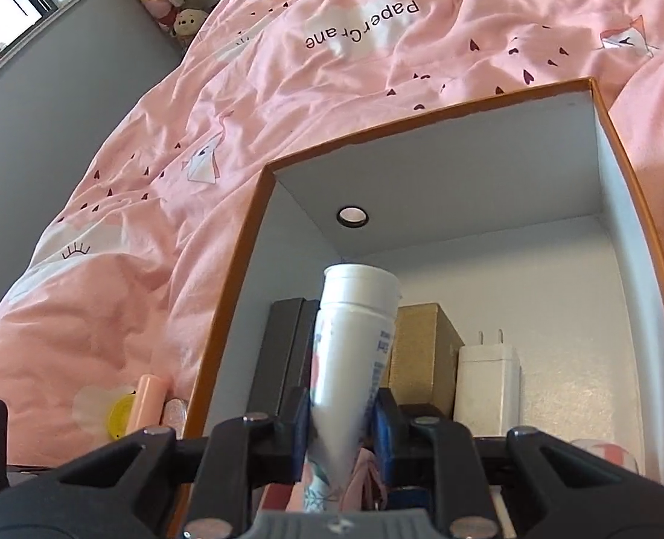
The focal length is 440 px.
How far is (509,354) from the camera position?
23.6 centimetres

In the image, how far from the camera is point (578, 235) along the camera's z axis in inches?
11.12

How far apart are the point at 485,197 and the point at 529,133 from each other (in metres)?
0.06

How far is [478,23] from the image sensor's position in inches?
17.65

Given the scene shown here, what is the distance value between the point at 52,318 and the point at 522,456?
18.70 inches

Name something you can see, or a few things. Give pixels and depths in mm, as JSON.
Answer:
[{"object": "white tube", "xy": [353, 344], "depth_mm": 122}, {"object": "gold box", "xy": [422, 344], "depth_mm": 236}, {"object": "pink tube", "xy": [151, 399], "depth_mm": 362}, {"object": "white charger", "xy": [489, 387], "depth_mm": 231}, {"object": "open orange box", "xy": [229, 320], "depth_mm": 241}]

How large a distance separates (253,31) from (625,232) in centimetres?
78.4

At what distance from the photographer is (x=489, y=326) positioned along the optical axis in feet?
0.90

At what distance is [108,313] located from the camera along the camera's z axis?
1.425 ft

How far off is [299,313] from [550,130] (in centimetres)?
18.6

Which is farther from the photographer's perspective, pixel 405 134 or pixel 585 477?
pixel 405 134

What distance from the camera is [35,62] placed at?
137.9 centimetres

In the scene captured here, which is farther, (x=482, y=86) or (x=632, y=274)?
(x=482, y=86)

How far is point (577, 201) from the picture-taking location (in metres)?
0.28

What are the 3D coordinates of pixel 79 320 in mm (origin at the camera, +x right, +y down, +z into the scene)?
(-265, 50, 420)

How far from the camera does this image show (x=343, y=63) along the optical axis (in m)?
0.55

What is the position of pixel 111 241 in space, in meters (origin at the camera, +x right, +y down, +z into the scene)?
(-0.267, -0.037, 0.505)

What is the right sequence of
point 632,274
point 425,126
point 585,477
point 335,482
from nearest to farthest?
point 585,477 < point 335,482 < point 632,274 < point 425,126
